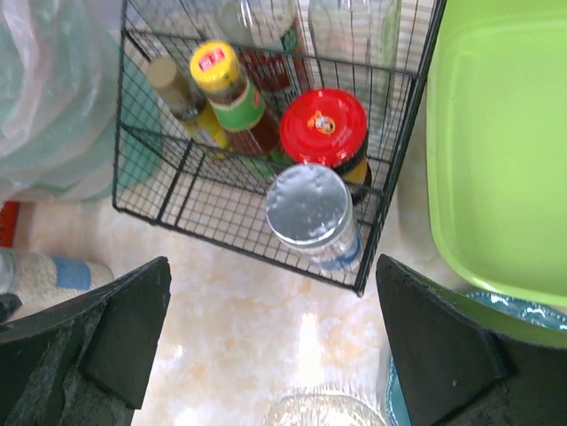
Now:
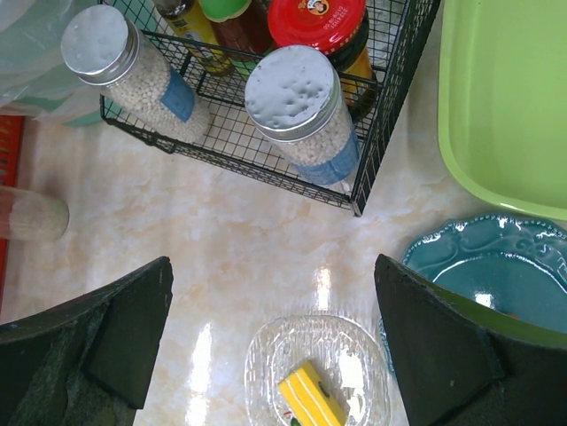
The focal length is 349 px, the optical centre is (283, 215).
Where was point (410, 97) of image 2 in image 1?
[400, 179]
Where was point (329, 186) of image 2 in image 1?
[334, 275]
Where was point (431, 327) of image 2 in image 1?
on the gripper
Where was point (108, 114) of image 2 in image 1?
[119, 203]
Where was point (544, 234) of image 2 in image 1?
[530, 310]
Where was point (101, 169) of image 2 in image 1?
[100, 244]
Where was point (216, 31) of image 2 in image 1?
[229, 137]
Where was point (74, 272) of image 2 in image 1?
hidden
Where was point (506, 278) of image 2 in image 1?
hidden
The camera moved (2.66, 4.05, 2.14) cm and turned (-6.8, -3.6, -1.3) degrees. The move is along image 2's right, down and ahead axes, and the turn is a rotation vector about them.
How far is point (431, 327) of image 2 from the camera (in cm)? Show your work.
Same point in image 1: it moves with the camera, so can't triangulate
Estimated depth ≈ 9.4 cm
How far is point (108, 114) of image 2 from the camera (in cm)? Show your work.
Same point in image 1: (119, 203)
Lens distortion: small
Corrected for the turn = (119, 203) rotated by (6.8, 3.6, 1.3) degrees = (144, 159)
Parallax in y = 159 - 114 = 45 px
Pixels from centre = 159 - 215 = -56 px
Depth = (focal length · move down - pixels from centre · move ahead) / parallax = (349 · 4.05 - (-56) · 2.14) / 45 = (1413.45 - (-119.84)) / 45 = 1533.29 / 45 = 34.1 cm
